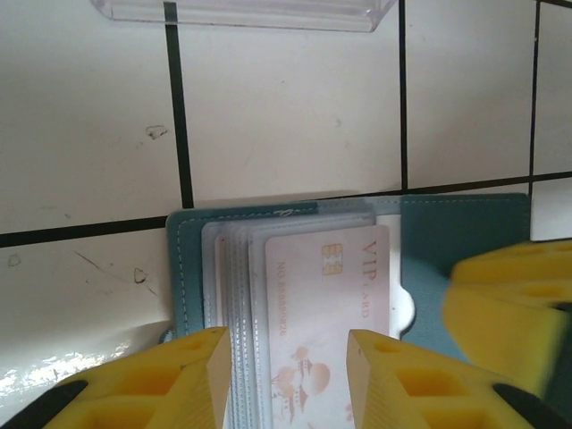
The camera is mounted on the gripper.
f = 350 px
**Relative to where the hand is now, is the pale pink credit card near <327, 304> left or right? Reply in plain English.**
Right, that's it.

**how far forward must the claw go to be level with the pale pink credit card near <327, 304>
Reply in plain English.**
0.039 meters ahead.

